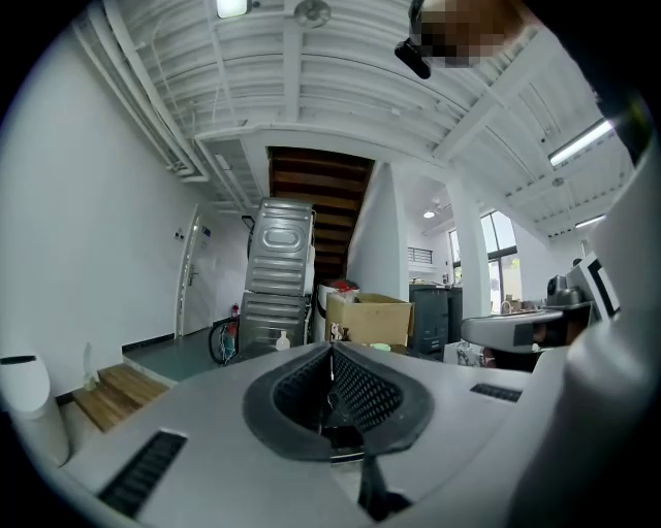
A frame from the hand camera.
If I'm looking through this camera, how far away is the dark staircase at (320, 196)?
2049 mm from the camera.
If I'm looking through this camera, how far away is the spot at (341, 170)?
1758 mm from the camera.
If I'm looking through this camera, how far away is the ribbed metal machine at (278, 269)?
1181 mm from the camera.
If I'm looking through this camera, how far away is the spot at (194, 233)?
1988 mm from the camera.
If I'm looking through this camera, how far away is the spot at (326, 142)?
1340 mm from the camera.
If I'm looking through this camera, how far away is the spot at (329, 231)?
2473 mm from the camera.
